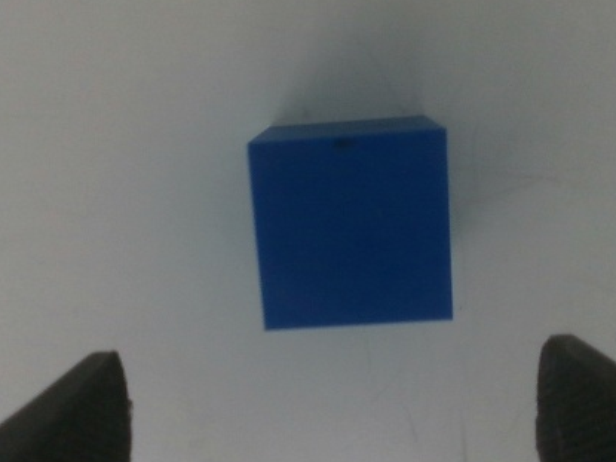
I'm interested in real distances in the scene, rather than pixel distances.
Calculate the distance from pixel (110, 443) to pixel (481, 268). approximately 14.2 cm
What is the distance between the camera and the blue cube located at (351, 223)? approximately 16.7 cm
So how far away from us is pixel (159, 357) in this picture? approximately 22.9 cm
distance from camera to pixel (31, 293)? approximately 22.5 cm
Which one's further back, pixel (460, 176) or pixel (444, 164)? pixel (460, 176)
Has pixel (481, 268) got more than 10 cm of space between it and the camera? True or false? true
